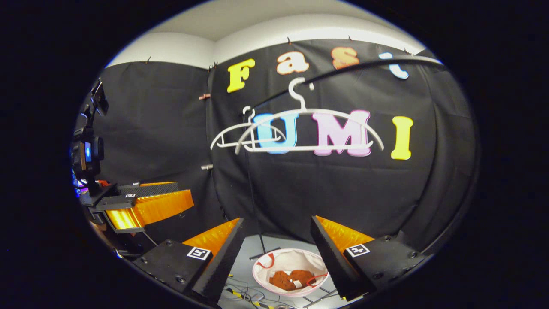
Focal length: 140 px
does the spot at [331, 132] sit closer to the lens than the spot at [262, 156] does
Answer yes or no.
yes

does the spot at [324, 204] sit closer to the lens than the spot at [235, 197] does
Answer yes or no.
yes

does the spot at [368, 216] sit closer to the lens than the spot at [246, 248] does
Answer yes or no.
yes

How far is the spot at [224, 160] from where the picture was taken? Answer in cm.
111 cm

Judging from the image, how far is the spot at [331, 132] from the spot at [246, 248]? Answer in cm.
131 cm

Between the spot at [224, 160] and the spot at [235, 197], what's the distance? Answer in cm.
39 cm

